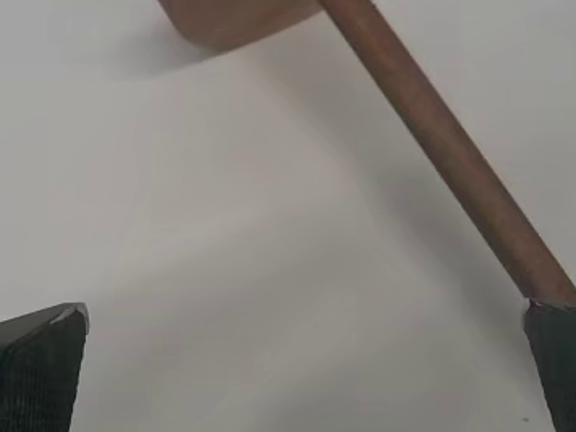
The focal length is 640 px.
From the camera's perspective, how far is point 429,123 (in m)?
0.155

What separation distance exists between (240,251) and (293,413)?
47 mm

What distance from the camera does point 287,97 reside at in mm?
197

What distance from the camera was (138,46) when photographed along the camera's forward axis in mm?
203

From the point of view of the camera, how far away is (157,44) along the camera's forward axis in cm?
20.4

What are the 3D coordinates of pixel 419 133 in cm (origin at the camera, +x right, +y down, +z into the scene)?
(3.1, -1.9, 15.6)

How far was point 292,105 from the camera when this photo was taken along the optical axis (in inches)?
7.70

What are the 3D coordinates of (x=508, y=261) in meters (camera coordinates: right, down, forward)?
(0.049, 0.010, 0.145)

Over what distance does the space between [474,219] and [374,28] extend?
53mm

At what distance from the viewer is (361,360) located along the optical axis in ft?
0.512

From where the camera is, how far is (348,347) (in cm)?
15.8

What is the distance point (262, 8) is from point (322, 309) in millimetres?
93

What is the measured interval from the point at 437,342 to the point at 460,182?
40 mm

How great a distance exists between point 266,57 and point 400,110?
2.43 inches

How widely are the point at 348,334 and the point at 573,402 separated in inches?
3.00

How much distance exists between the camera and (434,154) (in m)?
0.155

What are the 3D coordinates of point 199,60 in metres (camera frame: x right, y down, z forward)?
(-0.028, -0.048, 0.202)

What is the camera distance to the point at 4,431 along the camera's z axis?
6.8cm
